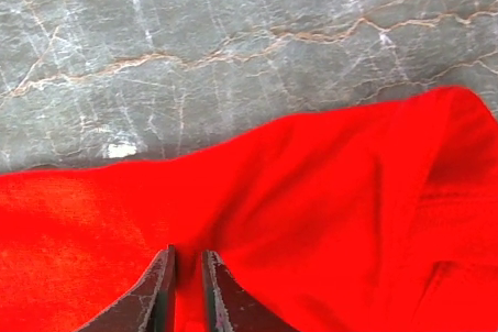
How far are the tips of the gripper jaws from the red fabric at <375, 218> (cm)? A rough figure will do. Format: JSON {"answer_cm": 7}
